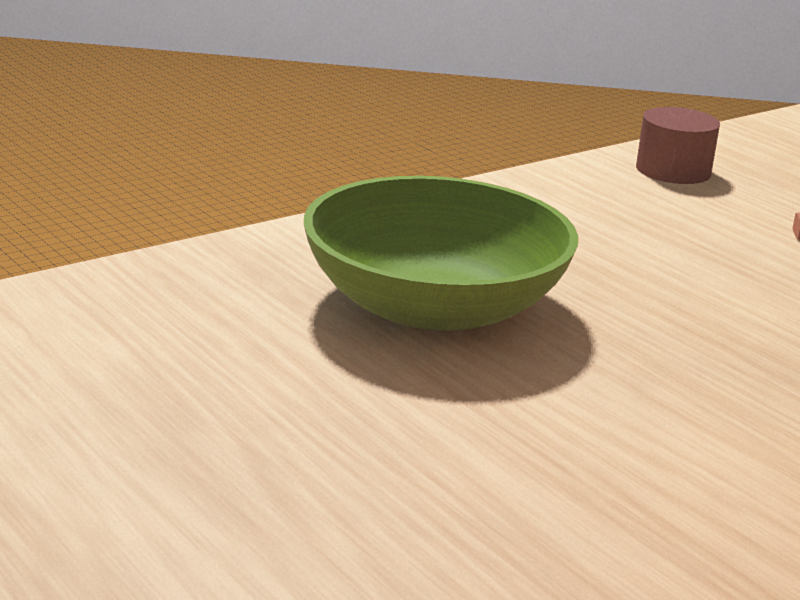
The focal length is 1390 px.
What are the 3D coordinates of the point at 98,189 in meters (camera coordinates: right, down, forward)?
(-0.564, -0.207, 2.604)

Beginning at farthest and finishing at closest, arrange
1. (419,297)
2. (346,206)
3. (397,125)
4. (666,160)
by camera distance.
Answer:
(397,125) > (666,160) > (346,206) > (419,297)

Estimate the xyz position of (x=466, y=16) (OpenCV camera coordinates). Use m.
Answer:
(0.161, -0.685, 3.360)

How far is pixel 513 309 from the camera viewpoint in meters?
0.456

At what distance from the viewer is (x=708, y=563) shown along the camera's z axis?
0.363 m

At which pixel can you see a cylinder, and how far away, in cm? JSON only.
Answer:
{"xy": [677, 145], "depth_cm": 60.9}

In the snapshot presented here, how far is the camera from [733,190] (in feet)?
2.013

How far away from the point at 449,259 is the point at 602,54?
9.708 feet

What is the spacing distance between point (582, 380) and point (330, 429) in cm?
8.8

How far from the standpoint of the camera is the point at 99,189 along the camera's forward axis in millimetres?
2605

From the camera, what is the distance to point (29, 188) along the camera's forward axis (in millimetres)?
2587

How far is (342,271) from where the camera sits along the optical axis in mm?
451

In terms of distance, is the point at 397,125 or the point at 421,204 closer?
the point at 421,204

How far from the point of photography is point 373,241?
1.673 feet

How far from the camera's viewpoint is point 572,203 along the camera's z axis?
0.587 metres

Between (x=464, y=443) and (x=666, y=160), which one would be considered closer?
(x=464, y=443)

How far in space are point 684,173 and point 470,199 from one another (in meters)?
0.139

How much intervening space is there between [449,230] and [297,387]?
11.4 centimetres
